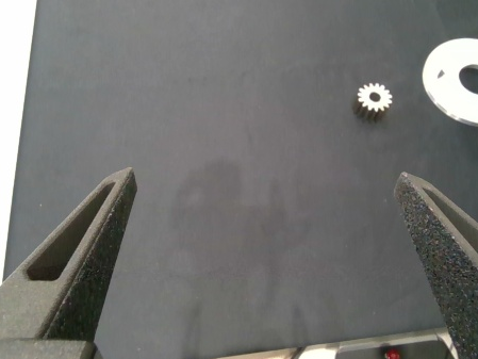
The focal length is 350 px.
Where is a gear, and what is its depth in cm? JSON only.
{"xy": [373, 101], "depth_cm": 43.2}
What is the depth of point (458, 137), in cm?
44.3
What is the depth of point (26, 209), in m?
0.407
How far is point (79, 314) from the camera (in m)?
0.079
